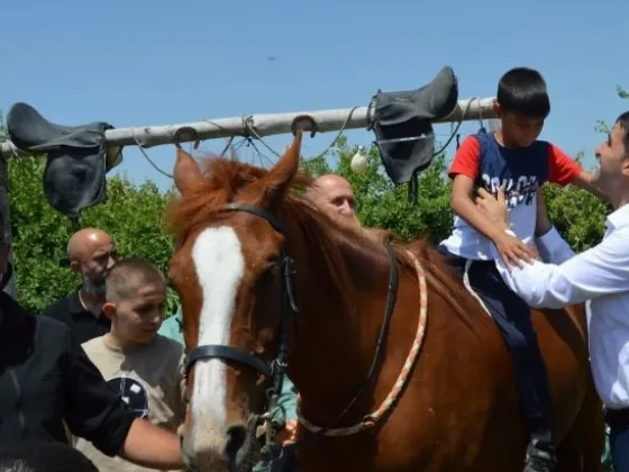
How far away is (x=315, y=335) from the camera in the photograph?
3809 mm

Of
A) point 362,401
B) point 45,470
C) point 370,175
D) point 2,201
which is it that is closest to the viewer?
point 45,470

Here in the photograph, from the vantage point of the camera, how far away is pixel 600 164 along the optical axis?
13.1 feet

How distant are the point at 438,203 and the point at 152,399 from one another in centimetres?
771

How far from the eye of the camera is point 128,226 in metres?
12.8

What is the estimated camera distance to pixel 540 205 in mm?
5155

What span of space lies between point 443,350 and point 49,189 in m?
4.97

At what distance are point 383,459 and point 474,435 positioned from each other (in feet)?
1.47

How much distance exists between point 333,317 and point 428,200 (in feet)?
27.3

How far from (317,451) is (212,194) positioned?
1.10 meters

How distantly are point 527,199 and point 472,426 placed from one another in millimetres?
1298

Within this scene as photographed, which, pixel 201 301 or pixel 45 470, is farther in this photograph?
pixel 201 301

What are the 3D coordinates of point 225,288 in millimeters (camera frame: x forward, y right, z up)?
(3283, -280, -164)

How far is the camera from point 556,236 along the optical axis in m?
5.33

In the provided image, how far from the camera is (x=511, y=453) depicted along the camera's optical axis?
14.2 feet

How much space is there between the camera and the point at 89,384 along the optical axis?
3.29m

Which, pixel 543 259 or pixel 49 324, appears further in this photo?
pixel 543 259

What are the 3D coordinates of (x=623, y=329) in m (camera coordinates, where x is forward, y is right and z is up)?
(3.82, 1.15, -0.35)

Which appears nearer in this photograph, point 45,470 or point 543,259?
point 45,470

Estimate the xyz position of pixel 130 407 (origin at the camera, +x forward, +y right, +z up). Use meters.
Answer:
(4.53, -0.79, -0.74)

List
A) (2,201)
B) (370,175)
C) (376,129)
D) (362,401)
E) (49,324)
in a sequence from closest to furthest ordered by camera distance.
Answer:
(49,324), (362,401), (376,129), (2,201), (370,175)

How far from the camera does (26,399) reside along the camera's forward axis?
120 inches

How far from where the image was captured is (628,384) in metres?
3.76
